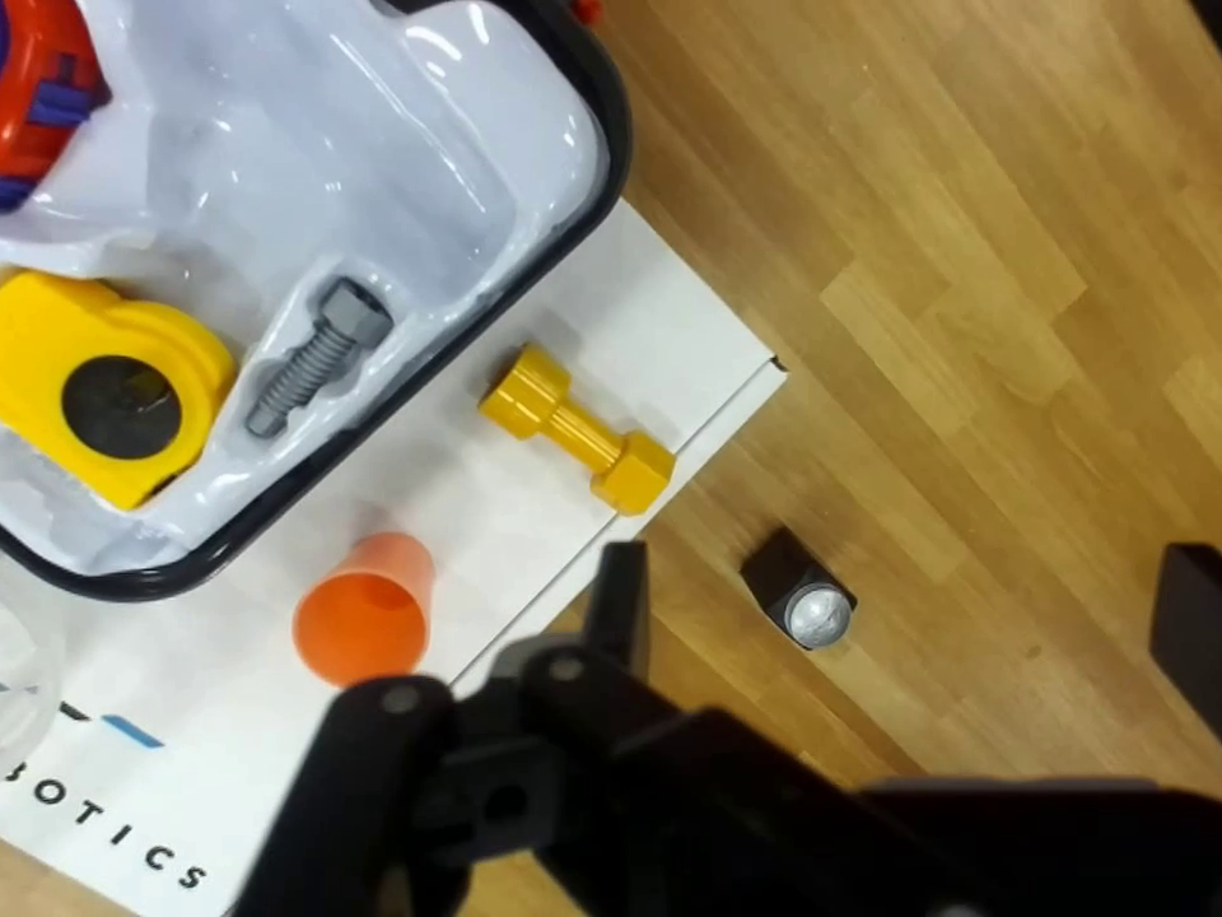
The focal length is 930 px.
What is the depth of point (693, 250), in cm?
44.6
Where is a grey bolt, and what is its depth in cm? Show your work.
Pixel: (318, 361)
Opposite edges: (245, 425), (374, 296)
Size in the image = √((374 - 245)² + (425 - 296)²) = 182 px
Actual size ≈ 5.5 cm
Distance = focal length × actual size / size in the image = 930 × 5.5 / 182 = 28.1 cm
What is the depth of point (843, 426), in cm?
48.6
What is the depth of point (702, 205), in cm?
44.1
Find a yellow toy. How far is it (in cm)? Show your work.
Pixel: (26, 357)
Opposite edges: (33, 448), (142, 300)
Size in the image = √((142 - 33)² + (448 - 300)²) = 184 px
Actual size ≈ 5.0 cm
Distance = focal length × actual size / size in the image = 930 × 5.0 / 184 = 25.3 cm
